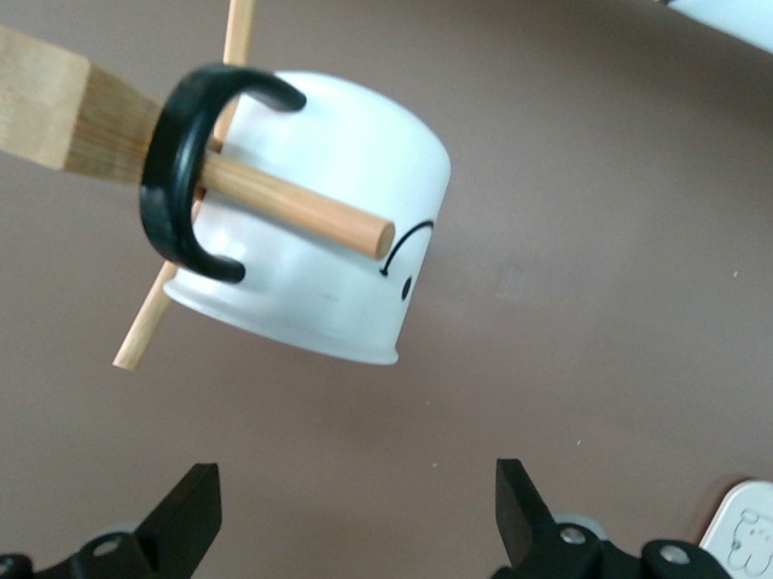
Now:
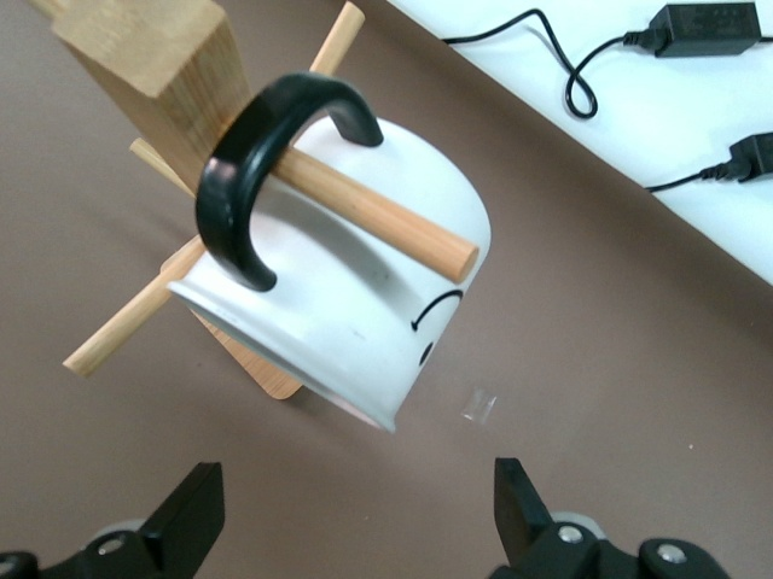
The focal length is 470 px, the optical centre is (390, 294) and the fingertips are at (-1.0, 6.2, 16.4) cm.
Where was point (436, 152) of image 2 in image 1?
[368, 92]
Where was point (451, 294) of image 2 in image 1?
[416, 230]
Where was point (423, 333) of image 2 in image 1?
[396, 274]
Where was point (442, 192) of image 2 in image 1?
[380, 137]
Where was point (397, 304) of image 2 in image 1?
[360, 261]
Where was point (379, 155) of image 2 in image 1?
[308, 116]
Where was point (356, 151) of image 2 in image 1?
[285, 119]
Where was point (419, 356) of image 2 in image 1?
[399, 293]
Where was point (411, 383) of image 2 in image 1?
[400, 316]
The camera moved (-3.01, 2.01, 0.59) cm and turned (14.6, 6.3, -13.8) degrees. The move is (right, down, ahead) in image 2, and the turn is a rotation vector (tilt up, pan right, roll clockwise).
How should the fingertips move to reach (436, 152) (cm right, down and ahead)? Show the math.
Match in image 1: (368, 92)
Lens distortion: small
Corrected for the turn = (368, 92) rotated by (-14.6, -6.3, 13.8) degrees = (351, 215)
Shift in x = 351 − 436 = -85 px
Pixels from centre = 351 − 390 = -39 px
Depth = (focal length × move right − pixels from centre × move ahead) ÷ shift = (470 × (-3.01) − (-39) × 0.59) ÷ (-85) = (-1414.7 − (-23.01)) ÷ (-85) = -1391.69 ÷ (-85) = 16.4 cm
Right of the camera = (x − centre x) × depth ÷ focal length = (436 − 390) × 16.4 ÷ 470 = 1.6 cm
Down from the camera = (y − centre y) × depth ÷ focal length = (152 − 294) × 16.4 ÷ 470 = -5.0 cm
From the fingertips = (right, down, depth) − fingertips = (1.6, -5.0, 16.4) − (-1.0, 6.2, 16.4) = (2.6, -11.2, 0.0) cm
Would the fingertips close on that exact spot? no
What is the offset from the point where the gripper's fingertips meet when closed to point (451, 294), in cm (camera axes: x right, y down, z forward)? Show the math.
Match in image 1: (416, 230)
Lens distortion: small
Corrected for the turn = (416, 230) rotated by (-14.6, -6.3, 13.8) degrees = (365, 351)
Shift in x = 365 − 451 = -86 px
Pixels from centre = 365 − 390 = -25 px
Depth = (focal length × move right − pixels from centre × move ahead) ÷ shift = (470 × (-3.01) − (-25) × 0.59) ÷ (-86) = (-1414.7 − (-14.75)) ÷ (-86) = -1399.95 ÷ (-86) = 16.3 cm
Right of the camera = (x − centre x) × depth ÷ focal length = (451 − 390) × 16.3 ÷ 470 = 2.1 cm
Down from the camera = (y − centre y) × depth ÷ focal length = (294 − 294) × 16.3 ÷ 470 = 0.0 cm
From the fingertips = (right, down, depth) − fingertips = (2.1, 0.0, 16.3) − (-1.0, 6.2, 16.4) = (3.1, -6.2, -0.1) cm
Would the fingertips close on that exact spot? no
